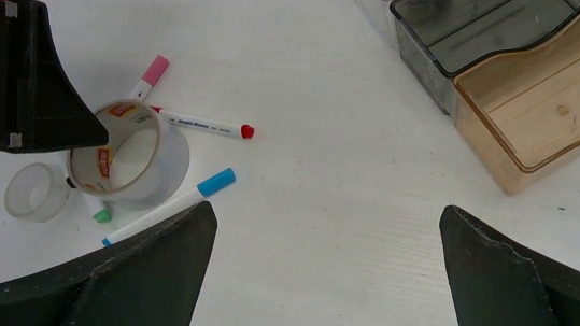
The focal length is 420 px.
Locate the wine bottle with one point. I can't tell, because I don't see any wine bottle.
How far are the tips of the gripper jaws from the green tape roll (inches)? I'd need a view that shows the green tape roll, and this one doesn't.
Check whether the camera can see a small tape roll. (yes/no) yes
